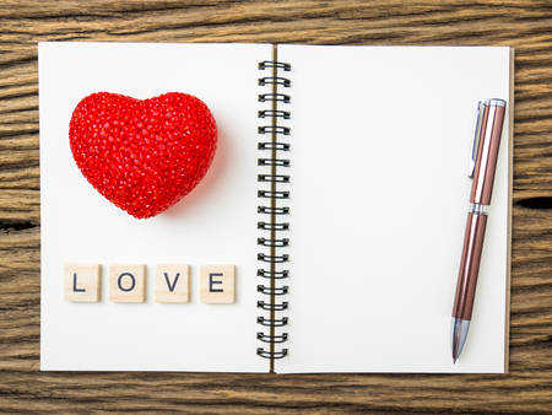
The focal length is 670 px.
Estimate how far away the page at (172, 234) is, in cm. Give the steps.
Edge pixels: (155, 43), (155, 369)
Actual span across the view: about 17.5 cm
Apparent span = 369 - 43 = 326 px
Depth = focal length * actual span / apparent span = 670 * 17.5 / 326 = 36.0 cm
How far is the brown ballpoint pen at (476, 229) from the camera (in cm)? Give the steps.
Edge pixels: (493, 97), (453, 363)
Actual span across the view: about 14.1 cm
Apparent span = sqrt((493 - 453)^2 + (363 - 97)^2) = 269 px
Depth = focal length * actual span / apparent span = 670 * 14.1 / 269 = 35.1 cm
